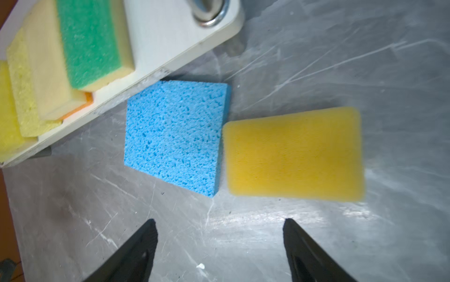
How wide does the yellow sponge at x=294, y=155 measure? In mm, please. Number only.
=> 68
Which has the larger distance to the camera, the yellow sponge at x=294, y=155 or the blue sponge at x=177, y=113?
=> blue sponge
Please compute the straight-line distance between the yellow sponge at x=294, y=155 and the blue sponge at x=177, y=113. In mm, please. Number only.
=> 138
